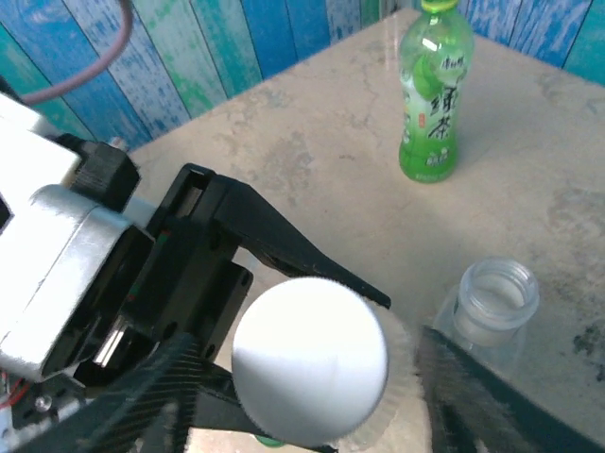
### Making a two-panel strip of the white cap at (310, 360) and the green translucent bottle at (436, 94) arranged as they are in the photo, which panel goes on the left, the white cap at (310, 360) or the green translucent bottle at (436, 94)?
The white cap.

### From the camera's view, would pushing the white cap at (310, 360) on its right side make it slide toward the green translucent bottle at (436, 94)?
No.

